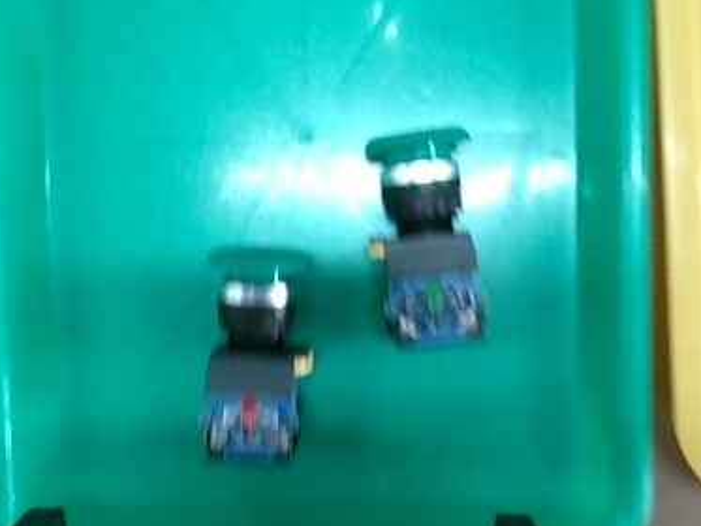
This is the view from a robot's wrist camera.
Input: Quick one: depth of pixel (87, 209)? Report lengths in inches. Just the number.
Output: 11.5
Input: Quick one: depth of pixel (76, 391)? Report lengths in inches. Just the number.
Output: 11.6
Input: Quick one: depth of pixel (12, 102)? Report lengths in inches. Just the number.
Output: 10.9
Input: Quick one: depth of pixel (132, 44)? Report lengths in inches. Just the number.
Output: 11.4
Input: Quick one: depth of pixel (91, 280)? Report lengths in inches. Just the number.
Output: 11.6
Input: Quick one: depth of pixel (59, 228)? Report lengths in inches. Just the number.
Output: 11.5
